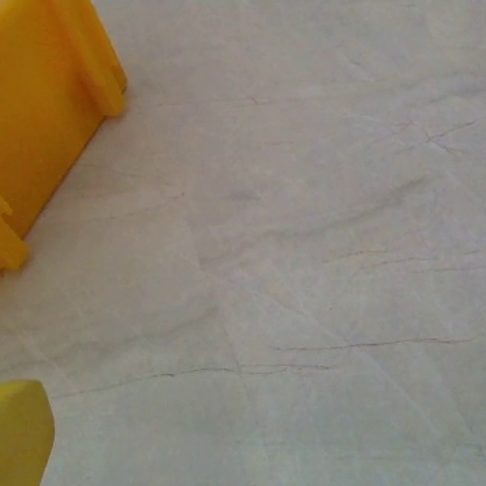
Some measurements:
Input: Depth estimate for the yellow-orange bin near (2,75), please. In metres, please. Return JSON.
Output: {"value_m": 0.195}
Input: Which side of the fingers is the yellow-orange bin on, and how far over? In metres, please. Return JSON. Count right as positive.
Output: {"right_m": -0.114}
